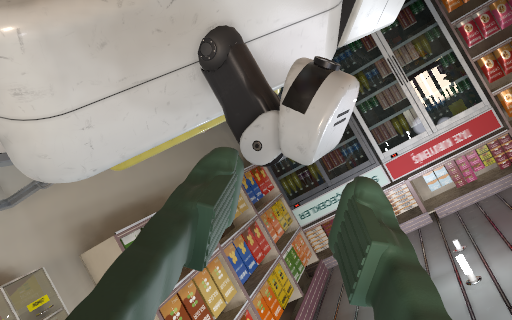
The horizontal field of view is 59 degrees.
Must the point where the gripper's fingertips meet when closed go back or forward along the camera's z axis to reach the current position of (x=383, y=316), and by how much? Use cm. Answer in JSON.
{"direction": "back", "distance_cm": 4.7}

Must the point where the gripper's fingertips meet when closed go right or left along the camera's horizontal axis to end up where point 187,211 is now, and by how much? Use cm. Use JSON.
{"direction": "left", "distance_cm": 3.3}

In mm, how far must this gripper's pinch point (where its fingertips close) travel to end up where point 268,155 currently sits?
225

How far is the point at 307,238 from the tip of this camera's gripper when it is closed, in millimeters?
4768

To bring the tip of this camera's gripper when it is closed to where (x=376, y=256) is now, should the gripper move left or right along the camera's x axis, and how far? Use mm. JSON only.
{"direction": "right", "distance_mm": 25}

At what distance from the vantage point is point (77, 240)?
7.836 feet

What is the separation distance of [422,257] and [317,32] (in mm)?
3705

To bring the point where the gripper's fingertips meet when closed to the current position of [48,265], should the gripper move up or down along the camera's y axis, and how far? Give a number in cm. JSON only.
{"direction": "down", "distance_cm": 49.0}

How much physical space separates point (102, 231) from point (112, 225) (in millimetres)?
104

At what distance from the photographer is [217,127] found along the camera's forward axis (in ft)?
16.149

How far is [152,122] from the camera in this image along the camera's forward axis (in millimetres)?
425

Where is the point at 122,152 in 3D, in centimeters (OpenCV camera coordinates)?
(-12.5, -0.7, 42.2)

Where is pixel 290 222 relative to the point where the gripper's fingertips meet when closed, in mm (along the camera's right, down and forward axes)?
(352, 643, 4558)

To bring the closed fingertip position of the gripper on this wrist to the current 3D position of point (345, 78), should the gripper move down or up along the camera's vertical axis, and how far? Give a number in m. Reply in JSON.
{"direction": "up", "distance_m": 0.083}

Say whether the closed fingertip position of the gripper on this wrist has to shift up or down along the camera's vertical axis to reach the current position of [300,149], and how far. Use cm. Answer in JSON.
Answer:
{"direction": "up", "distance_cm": 2.5}

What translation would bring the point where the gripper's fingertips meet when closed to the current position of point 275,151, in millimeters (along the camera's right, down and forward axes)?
(5, -24, 220)

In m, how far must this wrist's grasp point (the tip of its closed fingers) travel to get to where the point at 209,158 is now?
0.036

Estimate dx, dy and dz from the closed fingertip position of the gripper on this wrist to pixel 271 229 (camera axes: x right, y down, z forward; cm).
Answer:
(13.2, 63.2, 400.7)

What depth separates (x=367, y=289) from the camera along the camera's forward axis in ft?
0.469

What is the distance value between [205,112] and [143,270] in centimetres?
36.4
